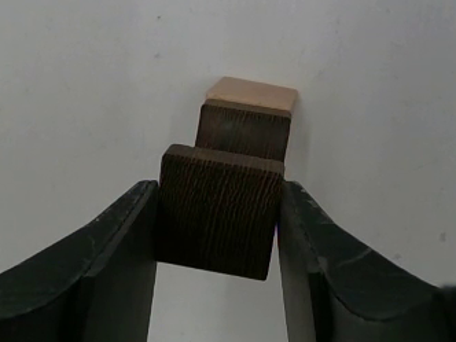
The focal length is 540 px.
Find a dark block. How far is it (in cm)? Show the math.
Pixel: (220, 195)
Opposite edges: (205, 270), (226, 152)
Apparent span = √((226 - 205)² + (270 - 152)²) = 120 px
True span ≈ 3.0 cm
Depth = focal length · true span / apparent span = 540 · 3.0 / 120 = 13.5 cm
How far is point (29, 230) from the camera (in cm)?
25.1
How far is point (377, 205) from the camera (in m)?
0.216
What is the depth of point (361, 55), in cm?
20.0
